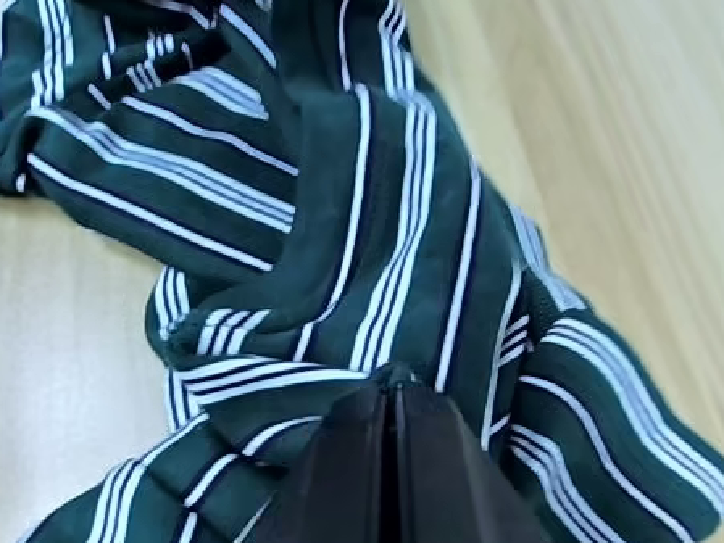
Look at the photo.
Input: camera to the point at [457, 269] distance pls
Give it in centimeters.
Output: 12 centimeters.
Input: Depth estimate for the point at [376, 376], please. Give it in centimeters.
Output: 11 centimeters.
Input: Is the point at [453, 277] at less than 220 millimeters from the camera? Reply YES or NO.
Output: YES.
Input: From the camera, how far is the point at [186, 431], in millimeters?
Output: 129 millimeters.
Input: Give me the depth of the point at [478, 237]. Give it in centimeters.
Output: 13 centimeters.
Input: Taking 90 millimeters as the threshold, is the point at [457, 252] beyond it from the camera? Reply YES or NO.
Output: YES.
